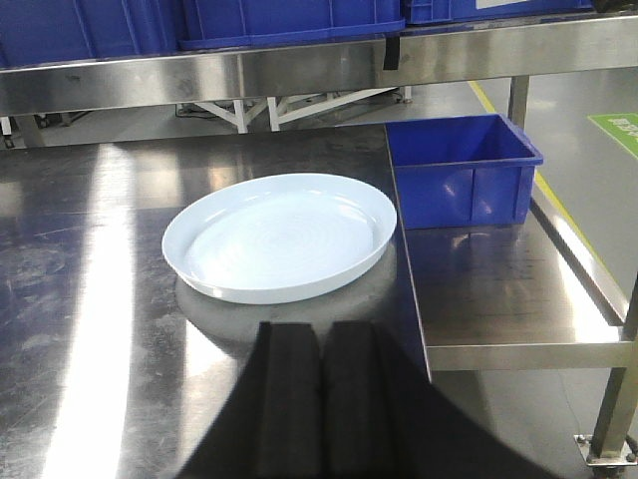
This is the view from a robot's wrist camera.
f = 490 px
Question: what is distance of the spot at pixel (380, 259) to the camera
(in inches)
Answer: about 14.3 in

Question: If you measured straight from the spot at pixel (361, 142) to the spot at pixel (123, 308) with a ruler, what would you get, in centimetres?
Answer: about 33.6 cm

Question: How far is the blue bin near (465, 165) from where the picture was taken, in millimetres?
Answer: about 1098 mm

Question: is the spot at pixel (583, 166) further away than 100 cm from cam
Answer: yes

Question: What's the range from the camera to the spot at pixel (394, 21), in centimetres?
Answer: about 73.0 cm

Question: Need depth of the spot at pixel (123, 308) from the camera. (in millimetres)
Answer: about 342 mm

